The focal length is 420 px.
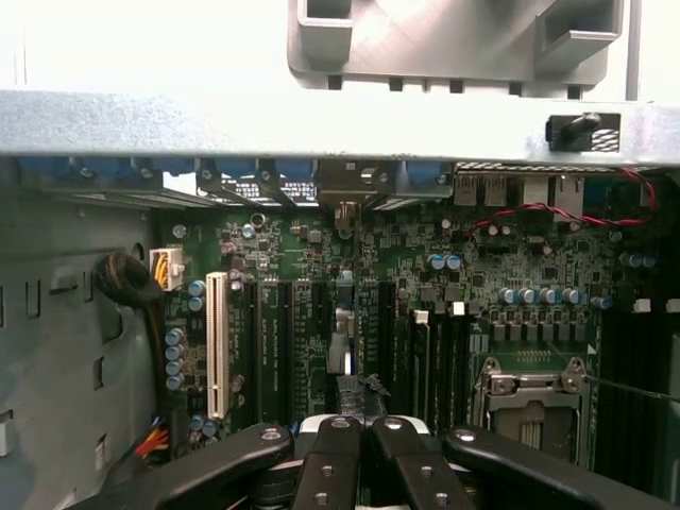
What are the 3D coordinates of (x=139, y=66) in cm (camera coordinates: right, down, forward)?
(-12.4, -12.0, 25.7)

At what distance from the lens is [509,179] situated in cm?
24.2

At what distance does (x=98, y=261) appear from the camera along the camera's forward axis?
0.640ft

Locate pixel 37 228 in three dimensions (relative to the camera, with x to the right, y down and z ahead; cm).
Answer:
(-11.2, -1.1, 15.3)

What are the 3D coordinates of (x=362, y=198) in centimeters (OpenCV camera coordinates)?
(0.9, -2.4, 16.2)

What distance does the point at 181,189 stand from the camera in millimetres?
164

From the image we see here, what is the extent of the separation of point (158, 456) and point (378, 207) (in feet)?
0.60

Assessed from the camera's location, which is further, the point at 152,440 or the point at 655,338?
the point at 655,338

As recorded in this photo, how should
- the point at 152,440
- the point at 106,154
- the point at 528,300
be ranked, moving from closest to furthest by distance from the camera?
the point at 106,154, the point at 152,440, the point at 528,300

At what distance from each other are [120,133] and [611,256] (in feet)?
0.92

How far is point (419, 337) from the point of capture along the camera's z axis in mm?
243

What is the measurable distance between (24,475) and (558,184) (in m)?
0.27

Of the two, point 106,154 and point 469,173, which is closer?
point 106,154

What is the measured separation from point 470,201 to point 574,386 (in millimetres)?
137

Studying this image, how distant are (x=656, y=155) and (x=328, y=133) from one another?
0.09 metres

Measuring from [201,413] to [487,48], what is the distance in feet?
0.96

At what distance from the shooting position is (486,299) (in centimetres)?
26.1

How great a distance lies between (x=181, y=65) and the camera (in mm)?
259

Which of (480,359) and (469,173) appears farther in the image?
(480,359)

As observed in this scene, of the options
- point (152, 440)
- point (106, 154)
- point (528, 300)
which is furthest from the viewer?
point (528, 300)

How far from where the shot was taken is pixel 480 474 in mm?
90

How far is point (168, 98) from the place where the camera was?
102mm

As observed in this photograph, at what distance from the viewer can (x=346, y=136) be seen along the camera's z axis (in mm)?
104
